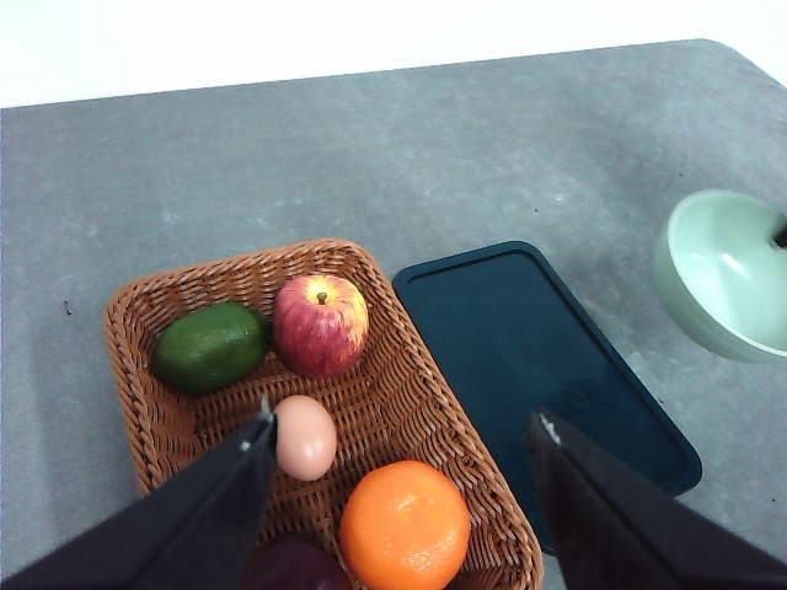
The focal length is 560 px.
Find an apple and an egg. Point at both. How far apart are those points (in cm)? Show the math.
Apple: at (321, 316), depth ≈ 38.7 cm
Egg: at (308, 430), depth ≈ 36.6 cm
Offset across the image ≈ 7.4 cm
Depth offset = 38.7 - 36.6 = 2.1 cm
Distance = √(offset across the image² + depth offset²) = √(7.4² + 2.1²) = 7.7 cm
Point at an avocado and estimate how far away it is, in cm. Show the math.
Location: (209, 349)
Edges: (193, 312), (229, 384)
Span in the image = √((229 - 193)² + (384 - 312)²) = 80 px
Physical span ≈ 5.6 cm
Distance from the camera = focal length · physical span / span in the image = 560 · 5.6 / 80 = 39.2 cm
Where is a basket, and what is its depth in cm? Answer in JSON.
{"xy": [395, 408], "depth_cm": 41.6}
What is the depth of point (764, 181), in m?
0.74
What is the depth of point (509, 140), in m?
0.71
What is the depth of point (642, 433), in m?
0.46
